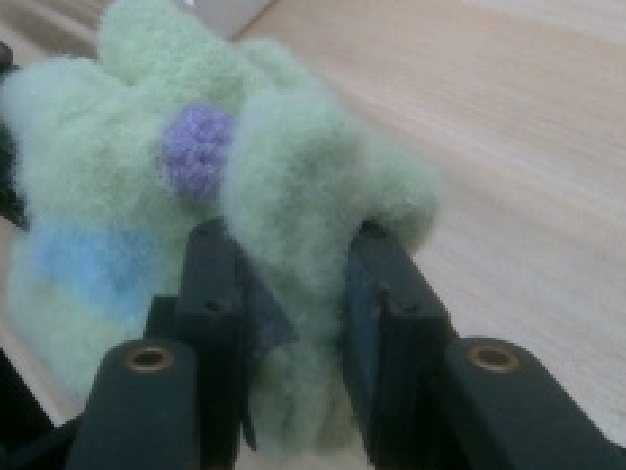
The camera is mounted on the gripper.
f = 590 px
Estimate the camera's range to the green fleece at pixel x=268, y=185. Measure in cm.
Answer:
about 9.0cm
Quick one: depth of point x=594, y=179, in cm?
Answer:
about 16.0cm
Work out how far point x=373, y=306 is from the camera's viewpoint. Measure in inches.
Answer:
about 3.1in
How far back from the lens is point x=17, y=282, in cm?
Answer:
about 11.4cm
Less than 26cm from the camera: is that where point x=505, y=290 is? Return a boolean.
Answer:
true
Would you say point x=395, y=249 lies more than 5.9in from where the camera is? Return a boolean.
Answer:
false
